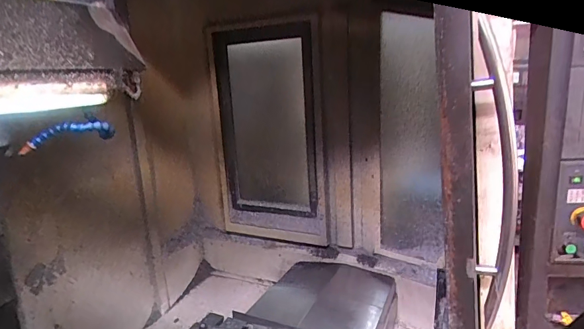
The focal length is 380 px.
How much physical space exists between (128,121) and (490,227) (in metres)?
1.827

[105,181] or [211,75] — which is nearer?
[105,181]

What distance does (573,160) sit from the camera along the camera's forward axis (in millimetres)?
834

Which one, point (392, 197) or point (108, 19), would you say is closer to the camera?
point (108, 19)

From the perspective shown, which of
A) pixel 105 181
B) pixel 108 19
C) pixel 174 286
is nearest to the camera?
pixel 108 19

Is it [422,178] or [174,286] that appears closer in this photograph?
[422,178]

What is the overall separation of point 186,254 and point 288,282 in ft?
2.739

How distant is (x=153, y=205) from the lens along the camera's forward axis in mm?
2273

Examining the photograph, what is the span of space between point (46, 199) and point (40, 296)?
0.414 metres

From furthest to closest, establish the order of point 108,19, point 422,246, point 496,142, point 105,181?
point 105,181 > point 422,246 > point 496,142 > point 108,19

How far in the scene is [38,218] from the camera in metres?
1.607

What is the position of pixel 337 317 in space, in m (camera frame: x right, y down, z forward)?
(0.185, 0.623, 1.552)

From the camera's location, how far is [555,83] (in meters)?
0.857

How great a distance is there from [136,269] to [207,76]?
1.199 meters

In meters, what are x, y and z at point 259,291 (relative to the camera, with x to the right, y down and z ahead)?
(-0.203, 0.784, 2.349)

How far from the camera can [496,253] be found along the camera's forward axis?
95.7 centimetres

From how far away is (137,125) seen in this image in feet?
7.045

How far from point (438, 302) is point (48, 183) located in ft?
5.701

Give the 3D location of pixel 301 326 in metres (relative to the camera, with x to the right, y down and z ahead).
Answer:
(0.036, 0.612, 1.436)

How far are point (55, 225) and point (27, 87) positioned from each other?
1.299 m

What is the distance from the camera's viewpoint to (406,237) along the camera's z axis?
69.27 inches

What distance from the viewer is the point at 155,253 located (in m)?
2.256

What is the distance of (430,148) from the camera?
1.568 m
